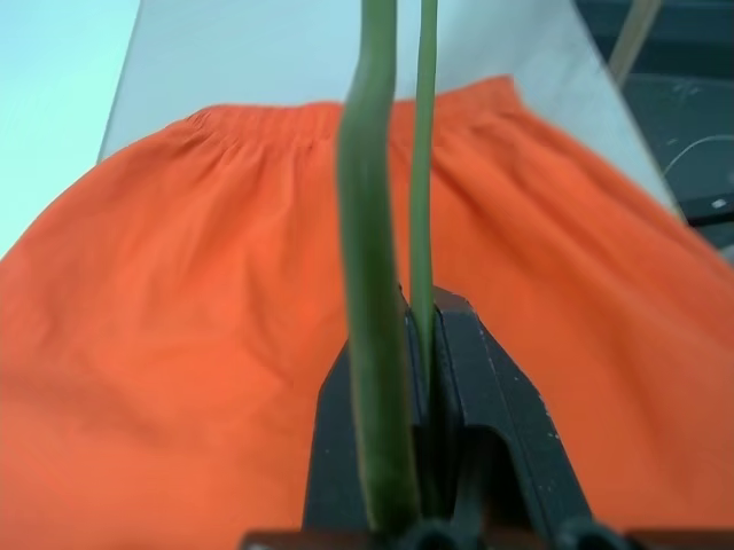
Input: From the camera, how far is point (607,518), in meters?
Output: 0.181 m
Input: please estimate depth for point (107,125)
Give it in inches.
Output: 13.8 in
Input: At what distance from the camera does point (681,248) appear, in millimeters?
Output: 221 mm
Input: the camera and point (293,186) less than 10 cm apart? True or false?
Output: False
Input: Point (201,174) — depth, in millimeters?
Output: 275 mm
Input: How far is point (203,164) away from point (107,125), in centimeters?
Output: 13.5 cm
